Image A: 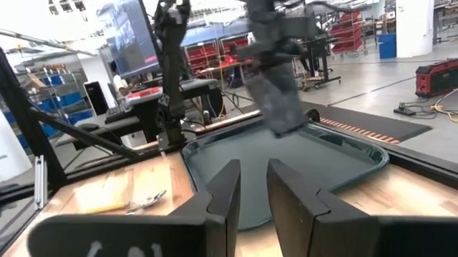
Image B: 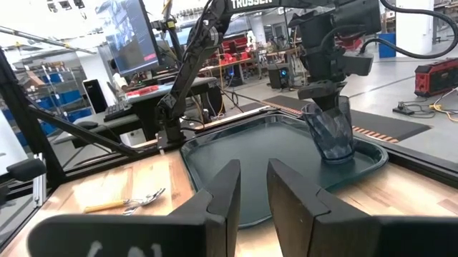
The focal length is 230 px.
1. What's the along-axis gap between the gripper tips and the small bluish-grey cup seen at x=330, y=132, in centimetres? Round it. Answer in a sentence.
Projected onto the approach axis, the distance from the fingertips to the small bluish-grey cup seen at x=330, y=132 comes to 32 cm.
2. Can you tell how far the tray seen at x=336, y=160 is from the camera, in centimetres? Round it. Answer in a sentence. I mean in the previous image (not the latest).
The camera sees the tray seen at x=336, y=160 at a depth of 48 cm.
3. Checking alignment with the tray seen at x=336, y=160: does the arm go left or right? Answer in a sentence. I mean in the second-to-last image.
In the photo, the tray seen at x=336, y=160 is found to the right of the gripper.
